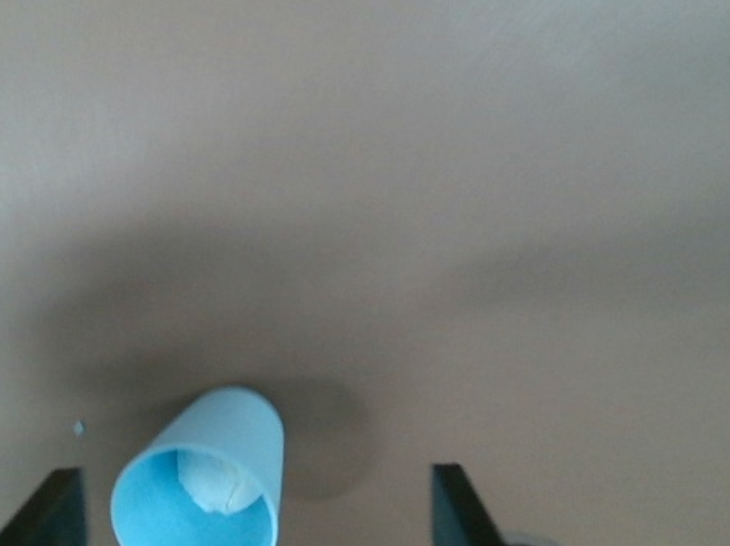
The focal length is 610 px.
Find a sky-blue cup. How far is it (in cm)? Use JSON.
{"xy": [195, 502], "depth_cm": 29.1}
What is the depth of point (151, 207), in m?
0.316
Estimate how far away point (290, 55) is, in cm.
29.0
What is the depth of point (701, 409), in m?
0.304
